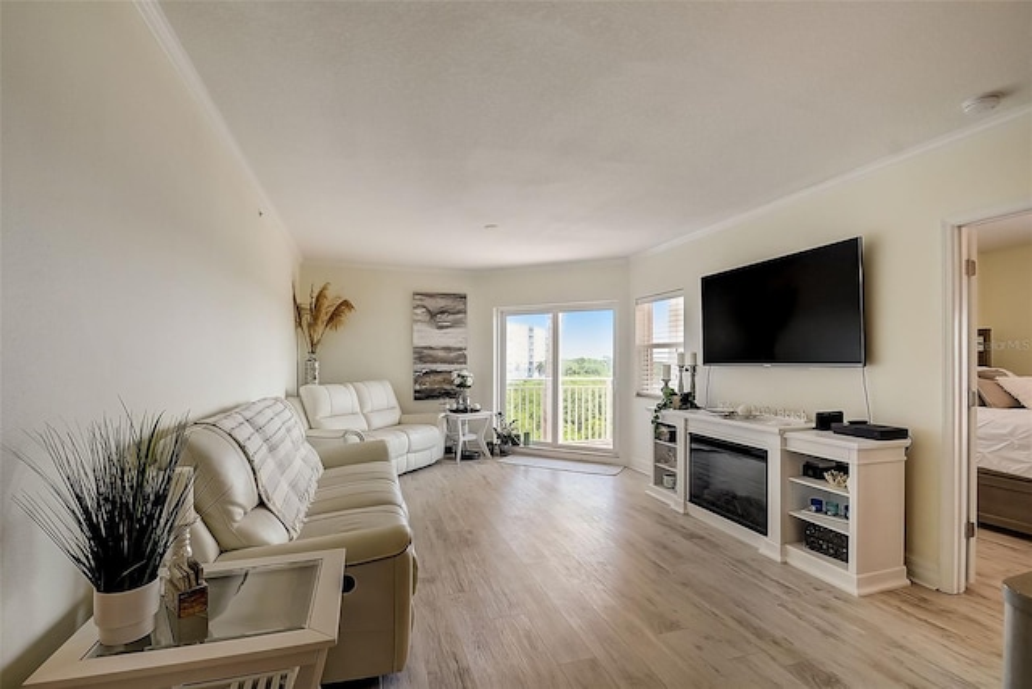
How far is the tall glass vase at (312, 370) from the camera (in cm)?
576.2
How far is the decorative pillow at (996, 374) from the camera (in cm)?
418.0
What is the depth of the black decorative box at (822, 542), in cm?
292.8
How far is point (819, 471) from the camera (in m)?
3.135
